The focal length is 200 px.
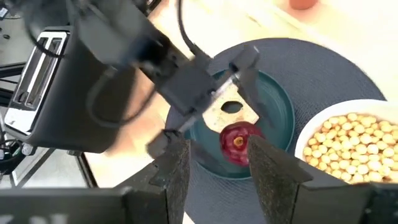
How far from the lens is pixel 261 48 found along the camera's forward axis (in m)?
0.39

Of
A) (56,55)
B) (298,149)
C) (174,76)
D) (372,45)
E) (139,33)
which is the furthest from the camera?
(56,55)

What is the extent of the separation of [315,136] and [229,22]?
0.30 m

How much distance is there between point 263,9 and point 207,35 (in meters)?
0.13

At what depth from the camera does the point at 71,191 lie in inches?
1.41

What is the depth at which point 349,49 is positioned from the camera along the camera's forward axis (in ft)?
1.08

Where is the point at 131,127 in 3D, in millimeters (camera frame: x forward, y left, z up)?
(489, 160, -38)

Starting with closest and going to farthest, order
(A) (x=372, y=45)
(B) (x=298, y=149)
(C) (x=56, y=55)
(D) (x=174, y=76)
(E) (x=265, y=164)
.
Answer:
(E) (x=265, y=164) < (D) (x=174, y=76) < (B) (x=298, y=149) < (A) (x=372, y=45) < (C) (x=56, y=55)

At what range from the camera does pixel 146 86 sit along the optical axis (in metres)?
0.50

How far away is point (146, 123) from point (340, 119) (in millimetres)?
374

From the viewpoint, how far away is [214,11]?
1.533ft

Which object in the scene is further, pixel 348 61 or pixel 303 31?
pixel 303 31

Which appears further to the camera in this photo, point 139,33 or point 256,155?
point 139,33

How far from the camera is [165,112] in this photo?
456 mm

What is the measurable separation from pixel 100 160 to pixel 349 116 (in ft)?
1.71

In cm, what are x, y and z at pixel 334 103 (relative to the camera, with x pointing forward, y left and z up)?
(31.9, -21.9, 1.3)

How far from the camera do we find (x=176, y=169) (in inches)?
2.75

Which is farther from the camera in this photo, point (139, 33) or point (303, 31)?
point (303, 31)

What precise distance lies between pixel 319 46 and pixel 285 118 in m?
0.14

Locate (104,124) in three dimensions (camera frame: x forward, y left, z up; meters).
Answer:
(0.451, 0.209, -0.030)

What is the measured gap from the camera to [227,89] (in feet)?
1.25

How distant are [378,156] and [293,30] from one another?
0.822 ft

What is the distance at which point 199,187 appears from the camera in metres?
0.38
